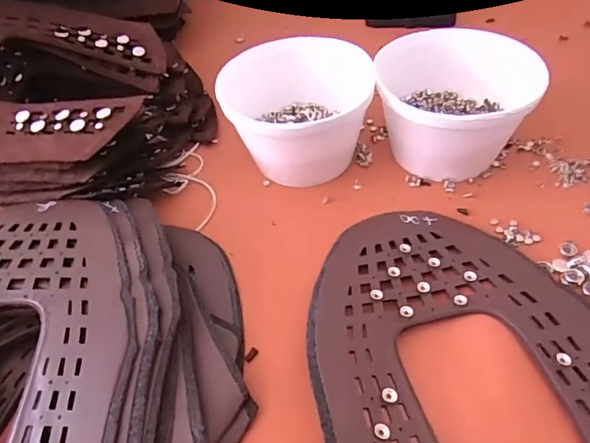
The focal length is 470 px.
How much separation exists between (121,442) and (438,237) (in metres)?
0.24

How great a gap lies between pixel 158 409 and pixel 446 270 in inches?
8.05

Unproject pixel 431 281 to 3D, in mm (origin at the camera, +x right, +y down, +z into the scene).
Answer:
(93, 41, 323)

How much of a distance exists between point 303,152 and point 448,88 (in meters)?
0.17

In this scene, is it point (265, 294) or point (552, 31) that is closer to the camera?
point (265, 294)

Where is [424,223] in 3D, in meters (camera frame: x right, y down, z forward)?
(0.098, 0.002, 0.358)

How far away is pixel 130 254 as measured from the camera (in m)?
0.31

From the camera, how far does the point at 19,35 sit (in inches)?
17.30

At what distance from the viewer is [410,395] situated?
259 millimetres

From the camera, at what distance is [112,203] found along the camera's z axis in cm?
35.7

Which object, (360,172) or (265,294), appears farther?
(360,172)

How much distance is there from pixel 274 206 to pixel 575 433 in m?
0.25

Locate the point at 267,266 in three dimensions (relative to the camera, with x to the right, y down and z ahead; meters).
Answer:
(-0.020, 0.033, 0.350)

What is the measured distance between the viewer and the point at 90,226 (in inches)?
13.19

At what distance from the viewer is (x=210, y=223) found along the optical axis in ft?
1.26

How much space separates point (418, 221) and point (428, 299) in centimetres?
6.9

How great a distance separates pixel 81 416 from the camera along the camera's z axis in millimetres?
250

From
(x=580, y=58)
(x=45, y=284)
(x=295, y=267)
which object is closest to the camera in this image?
(x=45, y=284)

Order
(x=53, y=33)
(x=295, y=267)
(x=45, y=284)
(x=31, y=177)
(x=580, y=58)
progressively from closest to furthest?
(x=45, y=284), (x=295, y=267), (x=31, y=177), (x=53, y=33), (x=580, y=58)

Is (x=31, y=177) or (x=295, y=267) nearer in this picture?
(x=295, y=267)

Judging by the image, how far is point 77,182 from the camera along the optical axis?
1.211 feet

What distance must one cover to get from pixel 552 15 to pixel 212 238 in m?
0.50

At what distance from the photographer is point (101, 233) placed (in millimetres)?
328
